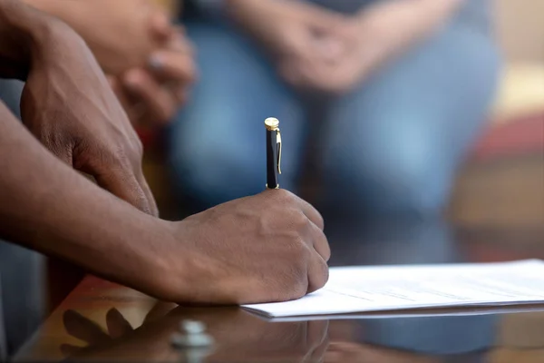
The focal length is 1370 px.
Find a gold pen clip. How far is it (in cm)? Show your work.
Location: (278, 150)
Edges: (277, 129), (279, 173)
Size in the image = √((279 - 277)² + (173 - 129)²) = 44 px
Actual size ≈ 3.3 cm
Depth = focal length × actual size / size in the image = 1370 × 3.3 / 44 = 102.8 cm
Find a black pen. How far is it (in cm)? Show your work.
Location: (273, 152)
Edges: (272, 117), (273, 188)
Size in the image = √((273 - 272)² + (188 - 117)²) = 71 px
Actual size ≈ 5.3 cm
Depth = focal length × actual size / size in the image = 1370 × 5.3 / 71 = 102.3 cm
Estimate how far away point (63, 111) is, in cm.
111.0
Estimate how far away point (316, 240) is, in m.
1.036
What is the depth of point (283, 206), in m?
1.028
